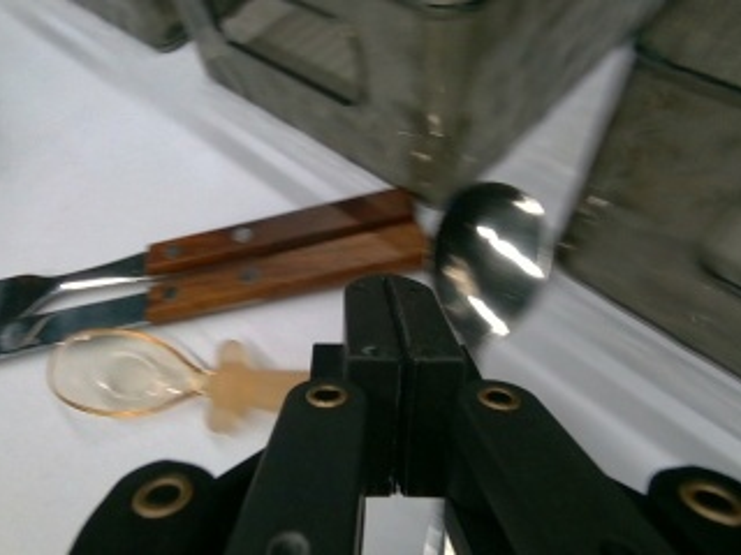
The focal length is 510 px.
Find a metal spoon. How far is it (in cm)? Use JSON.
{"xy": [492, 264], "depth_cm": 15.0}
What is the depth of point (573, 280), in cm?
16.2
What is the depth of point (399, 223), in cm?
17.3
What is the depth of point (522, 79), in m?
0.164
